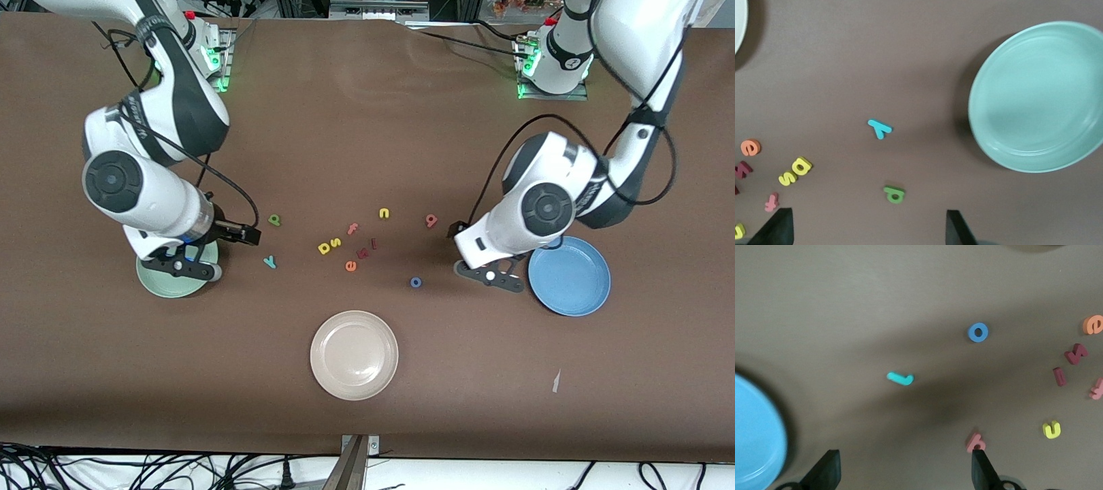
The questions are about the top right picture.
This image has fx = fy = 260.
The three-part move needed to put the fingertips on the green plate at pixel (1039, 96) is 0.216 m right, 0.070 m up and 0.194 m forward.
